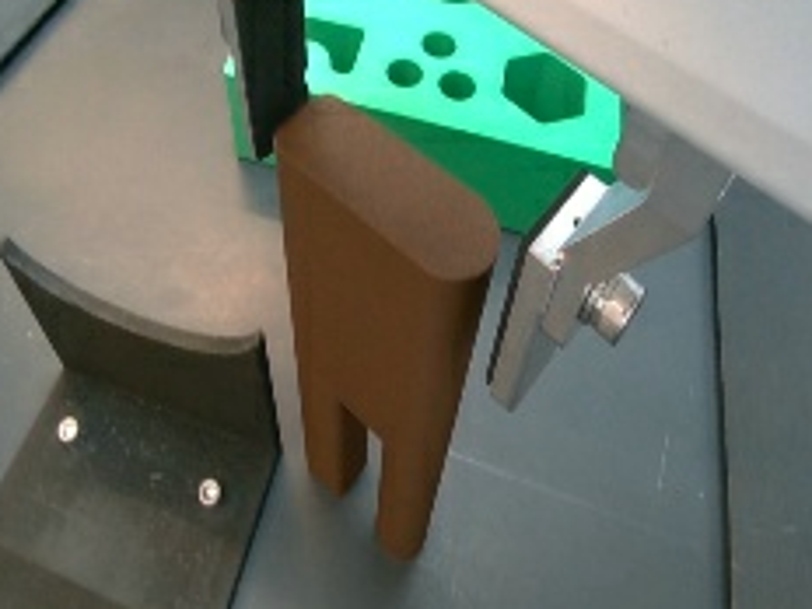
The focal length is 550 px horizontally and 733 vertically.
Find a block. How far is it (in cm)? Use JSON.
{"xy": [390, 260], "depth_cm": 13.5}
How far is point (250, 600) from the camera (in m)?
0.24
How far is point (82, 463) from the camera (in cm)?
25.7
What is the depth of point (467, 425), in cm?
27.8
